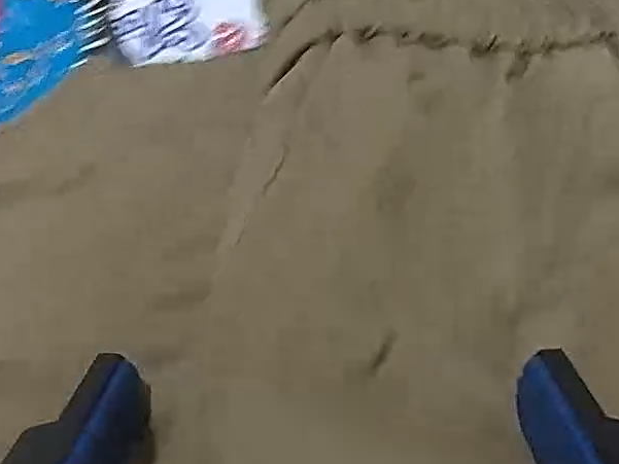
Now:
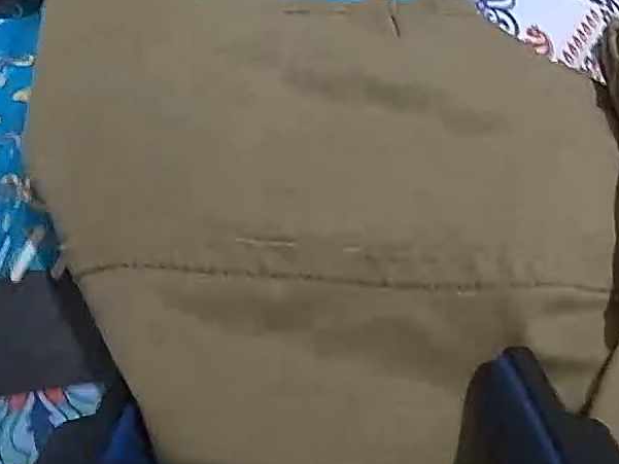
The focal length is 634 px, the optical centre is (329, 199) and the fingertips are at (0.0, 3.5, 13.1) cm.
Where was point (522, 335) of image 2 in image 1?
[118, 341]
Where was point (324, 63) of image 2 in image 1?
out of view
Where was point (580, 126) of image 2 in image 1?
[191, 120]
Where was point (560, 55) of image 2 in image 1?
[256, 33]
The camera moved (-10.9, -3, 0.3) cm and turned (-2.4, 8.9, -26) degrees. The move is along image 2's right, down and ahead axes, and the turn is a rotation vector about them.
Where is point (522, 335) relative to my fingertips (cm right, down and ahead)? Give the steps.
Match in image 1: (118, 341)
Lens distortion: large, but it mostly cancels out here
With the camera's turn undone = (118, 341) rotated by (2.4, -8.9, 26) degrees = (-33, 187)
Disparity in x = -33 − 522 = -555 px
Pixels from centre = -33 − 329 = -362 px
Depth = (focal length × move right − pixels from centre × move ahead) / disparity = (634 × (-10.9) − (-362) × 0.3) / (-555) = (-6910.6 − (-108.6)) / (-555) = -6802 / (-555) = 12.3 cm
Right of the camera ≈ 3.9 cm
Down from the camera ≈ 2.8 cm
From the fingertips = (right, down, depth) − fingertips = (3.9, 2.8, 12.3) − (0.0, 3.5, 13.1) = (3.9, -0.7, -0.8) cm
Between the fingers? maybe
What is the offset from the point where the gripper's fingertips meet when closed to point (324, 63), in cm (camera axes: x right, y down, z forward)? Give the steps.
Match in image 1: out of view, so can't triangulate
Depth ≈ 13.2 cm
Right of the camera = (x − centre x) × depth / focal length = (324 − 329) × 13.2 / 634 = -0.1 cm
Down from the camera = (y − centre y) × depth / focal length = (63 − 199) × 13.2 / 634 = -2.8 cm
From the fingertips = (right, down, depth) − fingertips = (-0.1, -2.8, 13.2) − (0.0, 3.5, 13.1) = (-0.1, -6.3, 0.1) cm
Between the fingers? no
